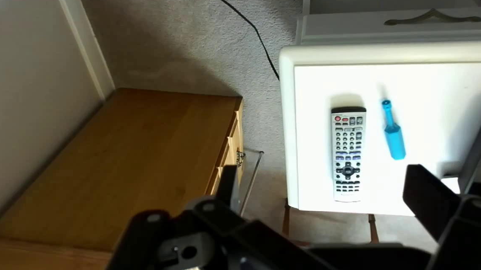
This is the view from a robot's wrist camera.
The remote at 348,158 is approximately 0.045 meters in width.
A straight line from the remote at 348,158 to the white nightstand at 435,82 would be 0.165 meters long.
